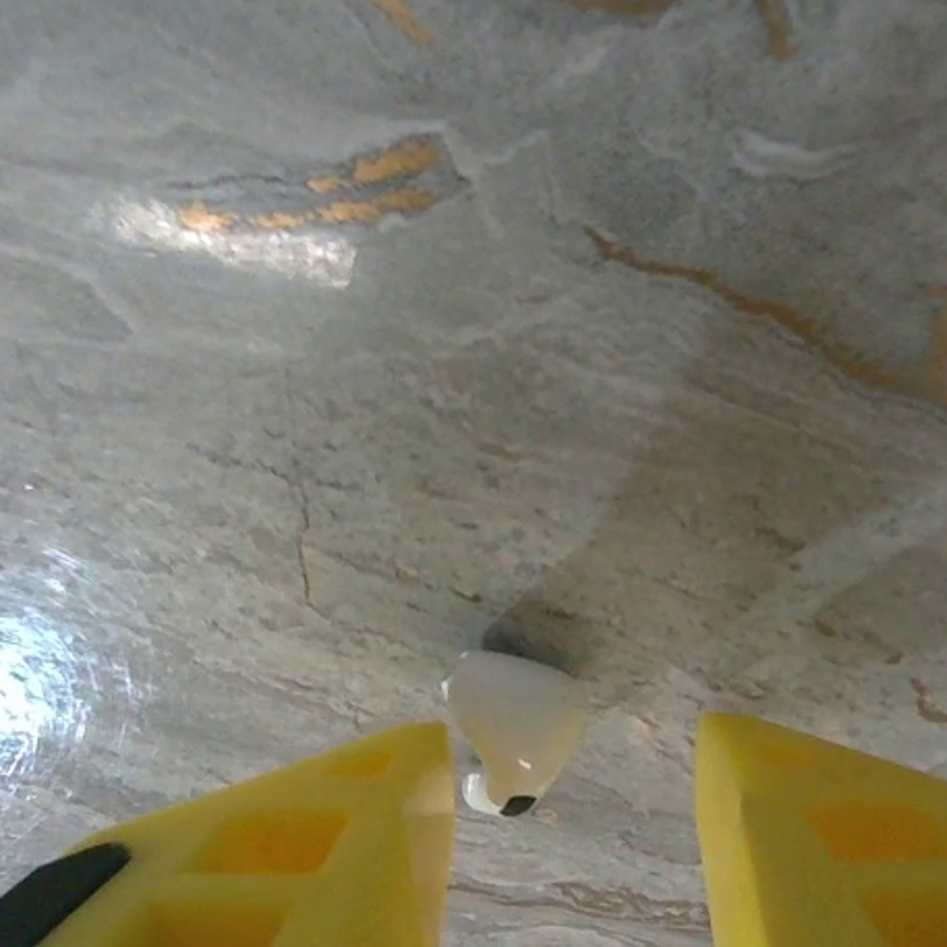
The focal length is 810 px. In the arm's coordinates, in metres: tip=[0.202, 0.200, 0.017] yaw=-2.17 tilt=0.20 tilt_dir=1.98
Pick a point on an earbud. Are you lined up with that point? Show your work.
Earbud: pixel (519, 713)
Where the gripper would land: (578, 728)
Error right in the image ≈ -0.006 m
Error up in the image ≈ 0.004 m
Image right, in the arm's axes = (cos(yaw), sin(yaw)) = (cos(-2.17), sin(-2.17)) = (-0.564, -0.826)
Image up, in the arm's axes = (-sin(yaw), cos(yaw)) = (0.826, -0.564)
Move = error right × image right + error up × image up = -0.006 × (-0.564, -0.826) + 0.004 × (0.826, -0.564) = (0.007, 0.003) m
Target = tip + move = (0.202, 0.200) + (0.007, 0.003) = (0.209, 0.203) m
Distance to move = √(0.007² + 0.003²) = 0.008 m
Lined up (within 0.02 m)? 0.008 < 0.02, so yes
